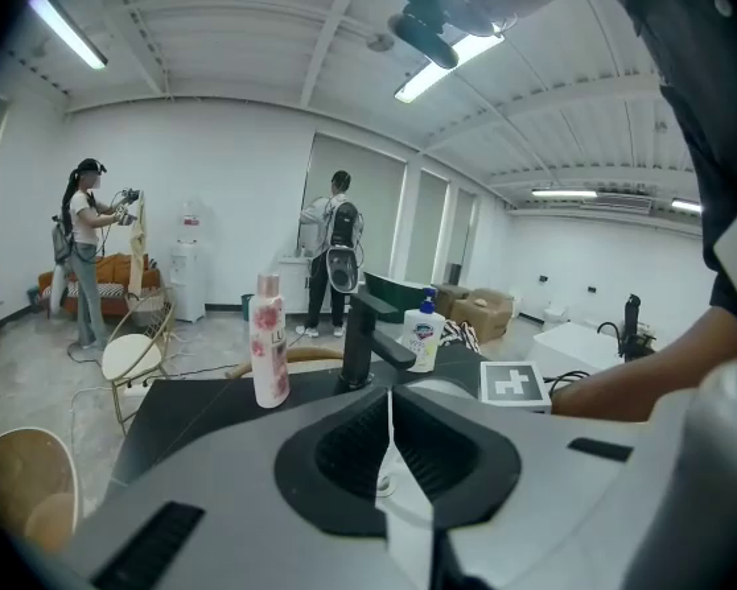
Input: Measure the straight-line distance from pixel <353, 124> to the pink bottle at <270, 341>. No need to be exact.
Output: 3.3 meters.
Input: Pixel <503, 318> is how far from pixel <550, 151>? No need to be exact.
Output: 2.6 meters.
